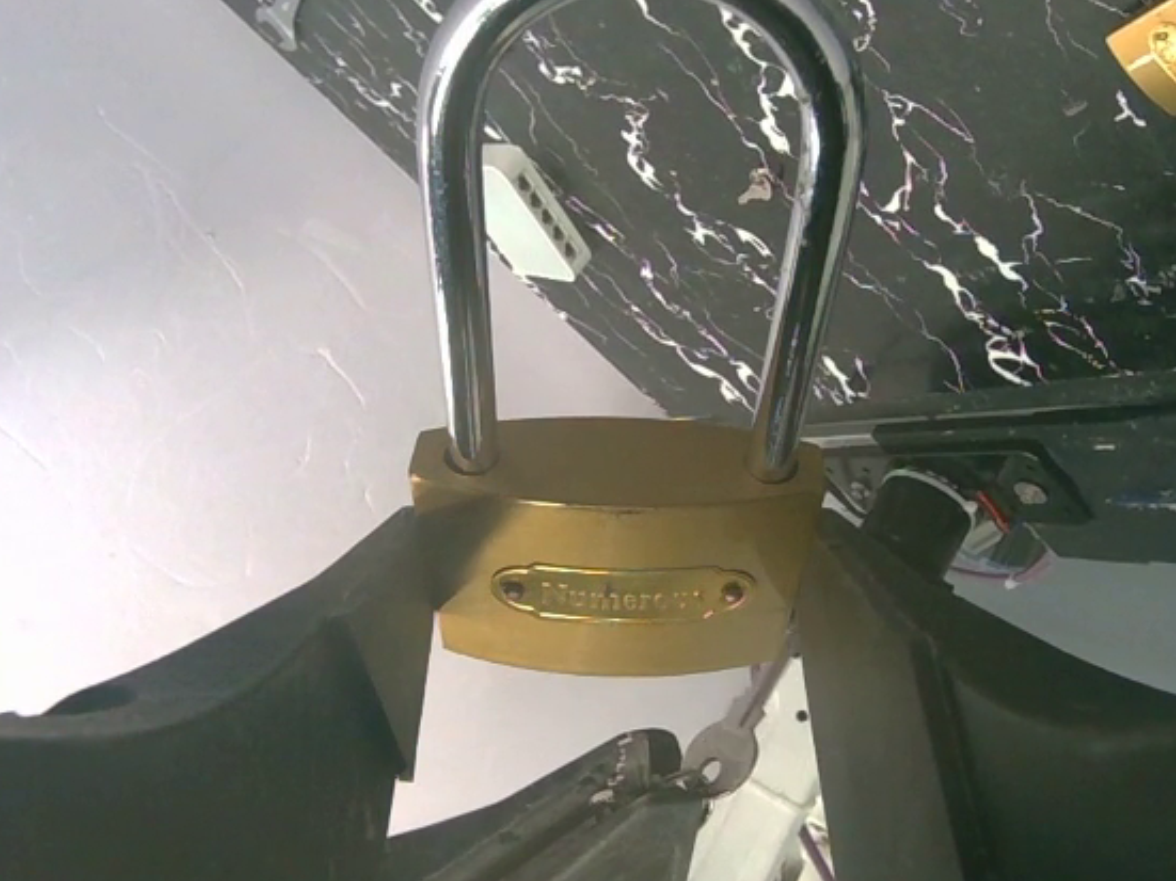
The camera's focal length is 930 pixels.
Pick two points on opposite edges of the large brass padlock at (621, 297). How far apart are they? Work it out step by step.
Physical size ≈ 4.8 cm
Edges: (436, 293), (829, 303)
Size in pixels = sqrt((829 - 436)^2 + (303 - 293)^2) = 393 px
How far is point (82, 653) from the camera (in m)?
0.652
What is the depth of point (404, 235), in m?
0.781
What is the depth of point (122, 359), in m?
0.676
